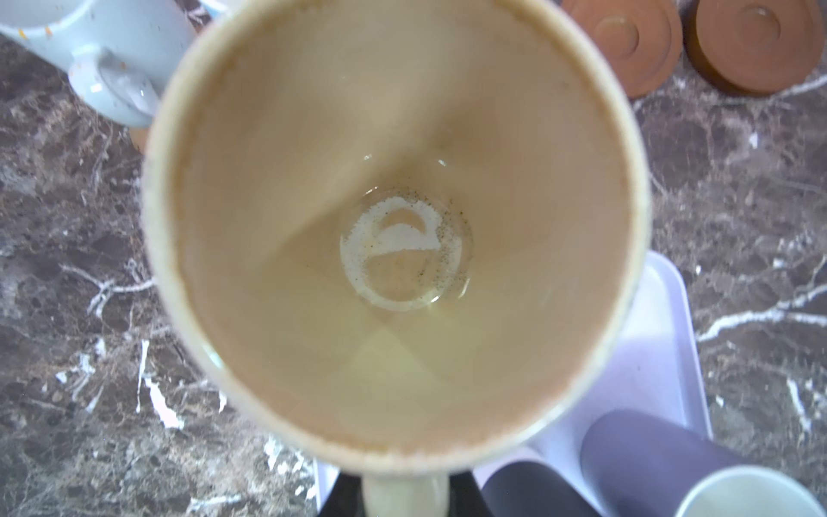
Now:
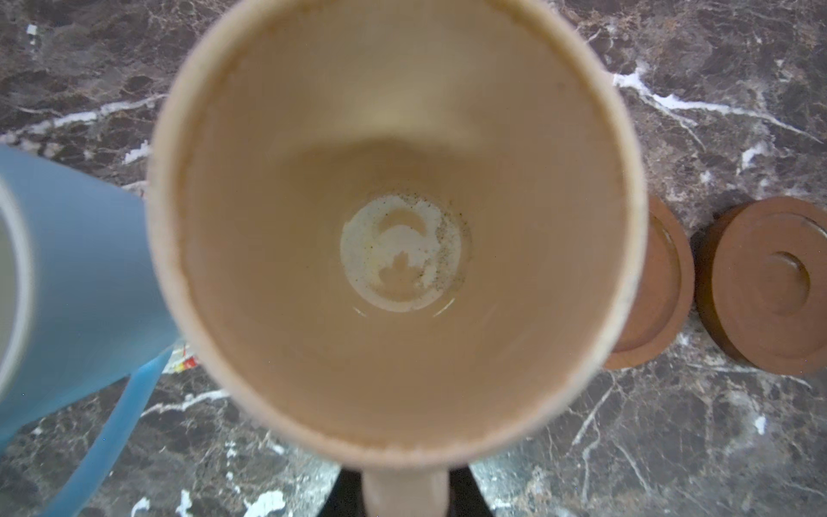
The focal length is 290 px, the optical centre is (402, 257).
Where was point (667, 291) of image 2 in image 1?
[661, 43]
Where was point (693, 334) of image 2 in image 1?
[689, 80]
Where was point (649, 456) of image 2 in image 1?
[663, 170]
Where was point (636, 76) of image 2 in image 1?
out of view
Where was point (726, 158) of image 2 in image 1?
out of view
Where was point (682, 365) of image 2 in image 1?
[682, 103]
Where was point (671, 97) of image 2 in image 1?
out of view
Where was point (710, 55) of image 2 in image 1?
out of view
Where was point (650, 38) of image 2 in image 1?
out of view
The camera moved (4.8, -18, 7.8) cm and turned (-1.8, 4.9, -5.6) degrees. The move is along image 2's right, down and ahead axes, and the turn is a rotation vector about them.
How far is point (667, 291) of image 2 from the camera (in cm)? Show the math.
Same point in image 1: (661, 43)
Lens distortion: small, but non-square pixels can throw off triangulation
Depth ≈ 18.5 cm
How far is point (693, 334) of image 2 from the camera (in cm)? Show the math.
Same point in image 1: (689, 80)
Lens distortion: small, but non-square pixels can throw off triangulation
Depth ≈ 19.5 cm
